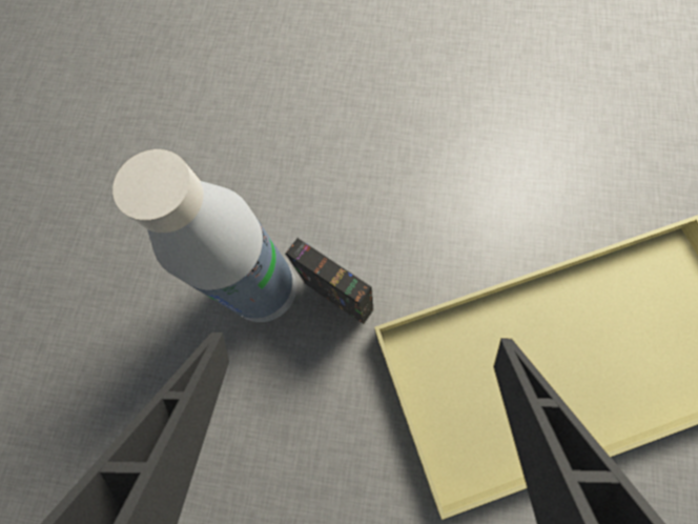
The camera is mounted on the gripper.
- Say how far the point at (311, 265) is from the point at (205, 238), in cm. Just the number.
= 7
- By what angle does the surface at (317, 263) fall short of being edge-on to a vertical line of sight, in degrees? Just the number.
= 90
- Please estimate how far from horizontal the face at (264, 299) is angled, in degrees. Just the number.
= 90
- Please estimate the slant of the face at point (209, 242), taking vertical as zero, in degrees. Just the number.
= 21
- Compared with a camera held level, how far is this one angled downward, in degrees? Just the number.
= 71
